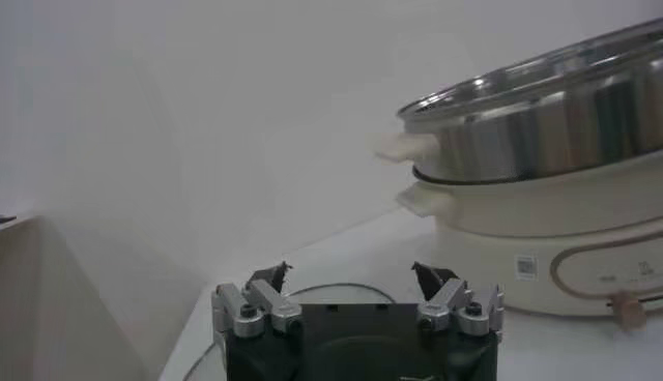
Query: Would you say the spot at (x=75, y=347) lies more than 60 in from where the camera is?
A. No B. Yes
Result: A
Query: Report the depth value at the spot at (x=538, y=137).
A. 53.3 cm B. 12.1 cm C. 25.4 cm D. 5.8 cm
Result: C
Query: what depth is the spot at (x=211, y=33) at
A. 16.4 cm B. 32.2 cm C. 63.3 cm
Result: C
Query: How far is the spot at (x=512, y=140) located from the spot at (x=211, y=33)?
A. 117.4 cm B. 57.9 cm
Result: B
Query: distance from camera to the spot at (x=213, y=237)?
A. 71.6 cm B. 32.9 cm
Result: A
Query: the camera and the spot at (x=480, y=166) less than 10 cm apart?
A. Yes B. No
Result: B
